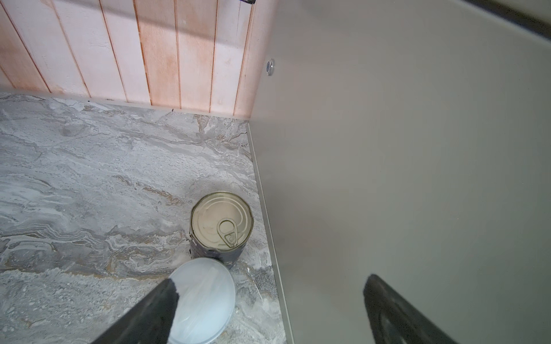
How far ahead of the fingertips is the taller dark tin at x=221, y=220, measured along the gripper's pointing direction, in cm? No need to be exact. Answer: 12 centimetres
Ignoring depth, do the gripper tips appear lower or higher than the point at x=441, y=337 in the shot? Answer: higher
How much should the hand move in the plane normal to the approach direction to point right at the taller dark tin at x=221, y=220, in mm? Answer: 54 millimetres to the left and 57 millimetres down
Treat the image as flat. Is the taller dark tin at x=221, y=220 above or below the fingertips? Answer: above
